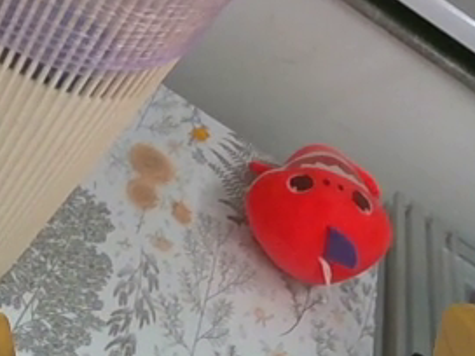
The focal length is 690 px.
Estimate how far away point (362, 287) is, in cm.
66.1
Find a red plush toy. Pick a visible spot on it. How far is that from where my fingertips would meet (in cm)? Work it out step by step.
Where the fingertips would meet: at (224, 343), depth ≈ 9.3 cm
Red plush toy: at (320, 213), depth ≈ 56.4 cm
Forward = object depth − fingertip depth = 56.4 − 9.3 = 47.1 cm
Right of the fingertips ≈ 8.8 cm
Down from the fingertips ≈ 6.9 cm
Distance = √(forward² + right² + down²) = √(47.1² + 8.8² + 6.9²) = 48.4 cm
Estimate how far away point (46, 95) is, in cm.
31.6
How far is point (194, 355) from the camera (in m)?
0.499
